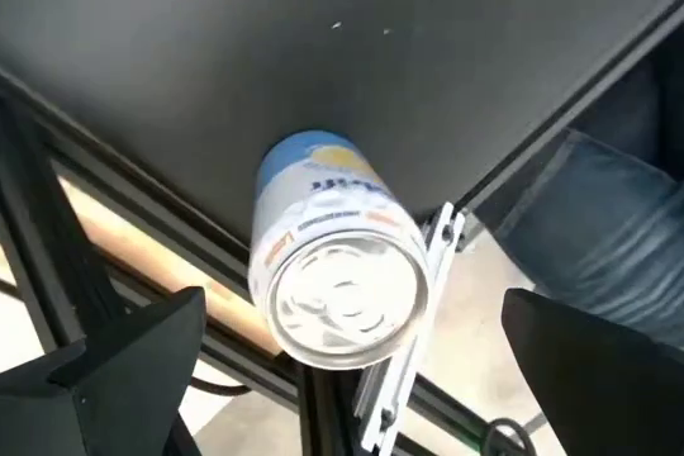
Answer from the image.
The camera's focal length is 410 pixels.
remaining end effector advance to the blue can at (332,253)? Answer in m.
0.017 m
